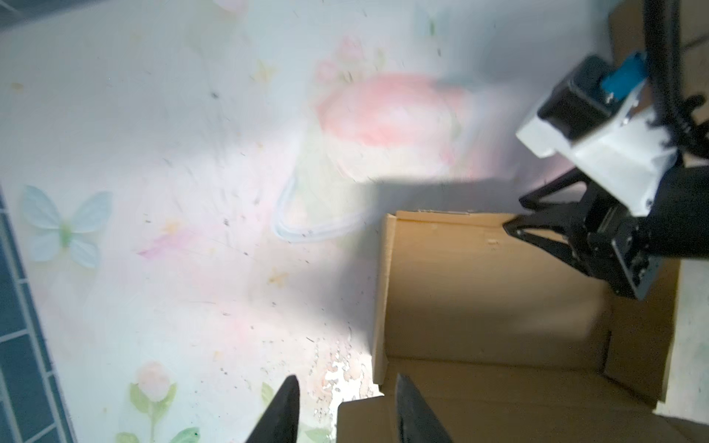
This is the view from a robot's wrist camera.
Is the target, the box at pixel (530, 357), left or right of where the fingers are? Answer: Right.
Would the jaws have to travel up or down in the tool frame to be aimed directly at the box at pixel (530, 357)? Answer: Down.
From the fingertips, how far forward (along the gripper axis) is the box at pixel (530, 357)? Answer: About 13.8 centimeters.
